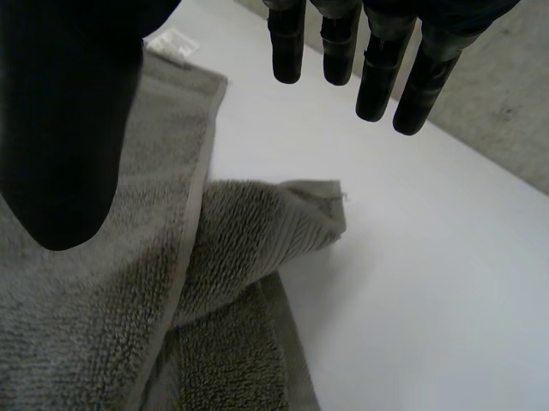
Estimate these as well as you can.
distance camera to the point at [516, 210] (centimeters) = 45.3
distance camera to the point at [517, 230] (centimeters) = 40.5
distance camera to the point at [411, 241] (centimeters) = 31.0
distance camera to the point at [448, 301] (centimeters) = 26.4
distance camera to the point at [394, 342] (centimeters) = 21.9
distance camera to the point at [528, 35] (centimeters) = 49.4
